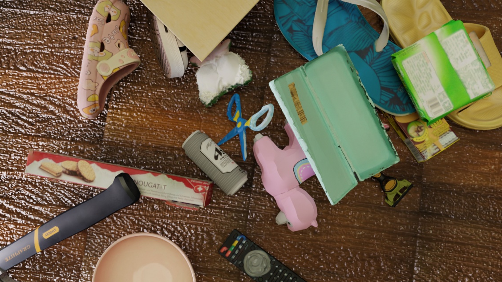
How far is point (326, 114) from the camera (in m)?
0.534
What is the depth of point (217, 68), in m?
0.619
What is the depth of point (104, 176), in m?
0.595
